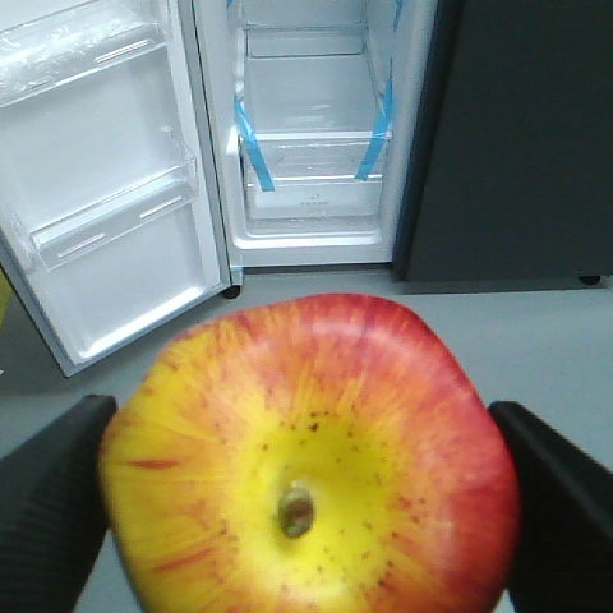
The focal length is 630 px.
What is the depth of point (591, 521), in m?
0.081
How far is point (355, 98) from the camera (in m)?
1.374
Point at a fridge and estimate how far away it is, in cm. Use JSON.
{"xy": [141, 152], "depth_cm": 97.7}
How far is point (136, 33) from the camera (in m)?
0.785
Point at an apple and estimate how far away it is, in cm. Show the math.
Pixel: (304, 459)
Edge pixels: (100, 453), (507, 453)
Size in pixels = 507 - 100 = 407 px
Physical size: about 6.5 cm
Depth = focal length * physical size / size in pixels = 630 * 6.5 / 407 = 10.1 cm
